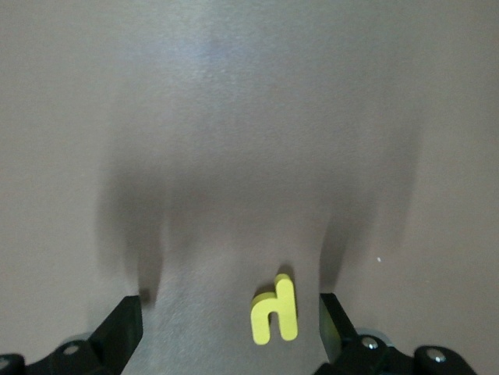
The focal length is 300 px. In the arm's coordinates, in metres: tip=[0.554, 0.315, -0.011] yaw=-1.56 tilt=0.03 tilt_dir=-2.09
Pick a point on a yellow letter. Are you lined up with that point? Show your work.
Yellow letter: pixel (279, 302)
Where the gripper would land: (231, 298)
Error right in the image ≈ 0.025 m
Error up in the image ≈ 0.004 m
Image right, in the arm's axes = (cos(yaw), sin(yaw)) = (cos(-1.56), sin(-1.56)) = (0.011, -1.000)
Image up, in the arm's axes = (-sin(yaw), cos(yaw)) = (1.000, 0.011)
Move = error right · image right + error up · image up = 0.025 · (0.011, -1.000) + 0.004 · (1.000, 0.011) = (0.004, -0.025) m
New position = tip + move = (0.554, 0.315) + (0.004, -0.025) = (0.558, 0.290) m
Distance to move = √(0.004² + (-0.025)²) = 0.025 m
Lined up (within 0.02 m)? 0.025 ≥ 0.02, so no
